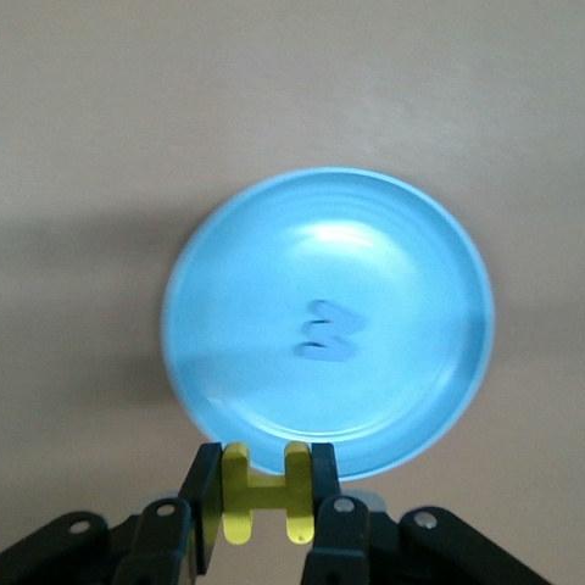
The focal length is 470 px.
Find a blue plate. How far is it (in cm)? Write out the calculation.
Position in the image: (328, 310)
Endpoints: (164, 307), (491, 336)
Apparent span = sqrt((491 - 164)**2 + (336 - 307)**2) = 328 px
True span ~ 19.9 cm
Distance from the camera = focal length * true span / apparent span = 470 * 19.9 / 328 = 28.5 cm
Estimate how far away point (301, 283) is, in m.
0.294
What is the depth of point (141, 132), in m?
0.277
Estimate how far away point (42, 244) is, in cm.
28.8
